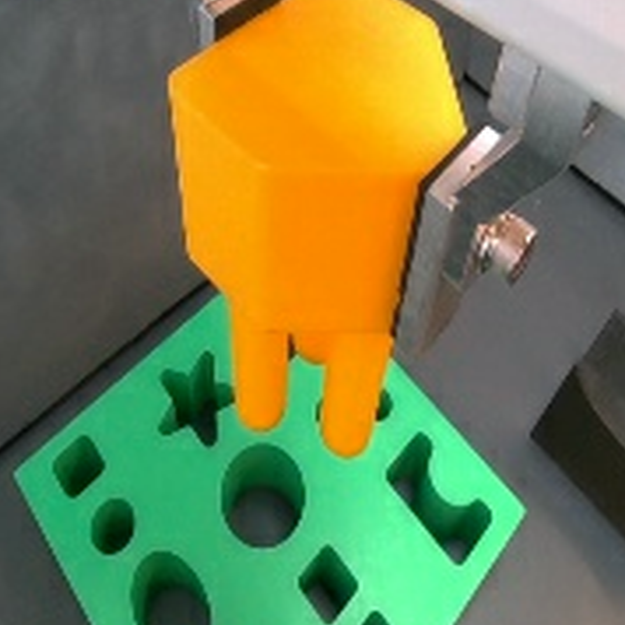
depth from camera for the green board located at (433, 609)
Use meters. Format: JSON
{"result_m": 0.317}
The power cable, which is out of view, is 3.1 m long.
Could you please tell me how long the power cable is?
It is 3.1 m long.
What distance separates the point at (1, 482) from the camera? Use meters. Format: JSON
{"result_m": 0.381}
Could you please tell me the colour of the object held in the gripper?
The held object is orange.
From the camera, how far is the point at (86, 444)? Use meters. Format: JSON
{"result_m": 0.353}
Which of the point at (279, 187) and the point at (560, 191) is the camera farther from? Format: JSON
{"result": "point at (560, 191)"}
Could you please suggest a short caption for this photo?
A robot gripper lines up a pronged piece over a shape-sorting board.
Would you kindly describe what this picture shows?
A metal gripper holds an orange piece with rounded prongs above a green board with variously shaped holes, all over a dark grey surface.
